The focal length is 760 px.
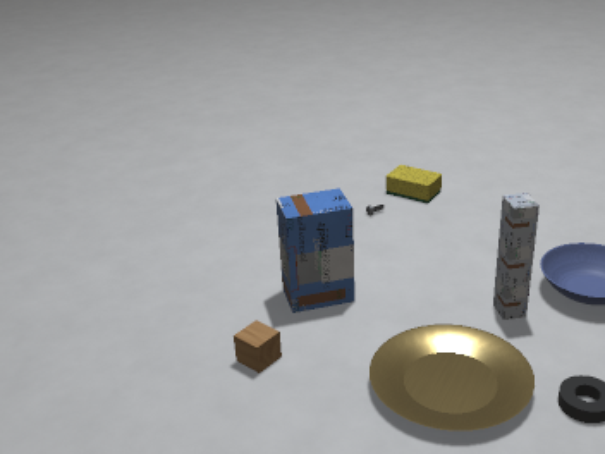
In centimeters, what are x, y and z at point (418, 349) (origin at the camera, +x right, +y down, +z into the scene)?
(16.4, 17.4, 107.0)

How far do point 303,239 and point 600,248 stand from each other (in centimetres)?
49.6

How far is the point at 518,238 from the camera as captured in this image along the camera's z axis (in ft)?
3.50

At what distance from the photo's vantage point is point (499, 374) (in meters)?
1.02

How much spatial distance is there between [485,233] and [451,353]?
0.36m

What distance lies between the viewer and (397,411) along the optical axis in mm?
949

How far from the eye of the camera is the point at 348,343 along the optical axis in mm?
1106

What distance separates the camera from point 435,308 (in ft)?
3.84

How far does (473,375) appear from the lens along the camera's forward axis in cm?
102.2

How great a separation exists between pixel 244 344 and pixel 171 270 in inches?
12.08

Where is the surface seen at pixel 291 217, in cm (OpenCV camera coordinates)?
(-1.6, -1.3, 110.0)

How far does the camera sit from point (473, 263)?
1.28m

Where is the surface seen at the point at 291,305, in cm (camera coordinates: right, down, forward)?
(-1.7, 12.1, 117.7)

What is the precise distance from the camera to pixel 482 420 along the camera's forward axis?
93.3cm

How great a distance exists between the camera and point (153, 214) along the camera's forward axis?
4.907 ft

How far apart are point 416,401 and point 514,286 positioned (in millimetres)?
246
